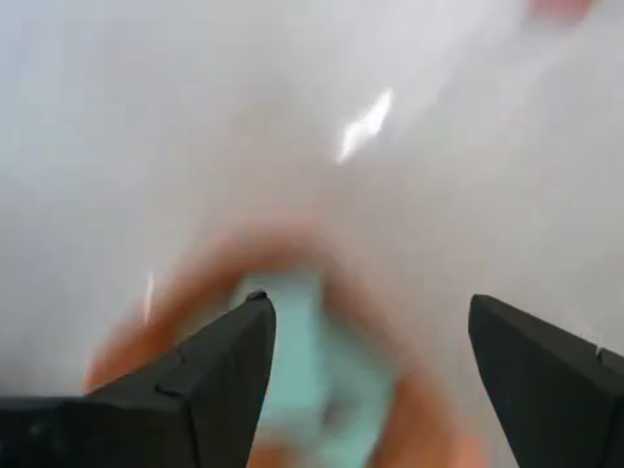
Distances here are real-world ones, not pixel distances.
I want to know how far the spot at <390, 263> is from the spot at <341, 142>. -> Straight line: 6.8 centimeters.
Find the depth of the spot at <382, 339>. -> It's about 23.2 centimeters away.
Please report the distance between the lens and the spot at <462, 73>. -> 19.2 centimeters, roughly.
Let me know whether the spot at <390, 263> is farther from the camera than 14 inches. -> No.
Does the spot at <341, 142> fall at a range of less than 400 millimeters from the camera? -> Yes.
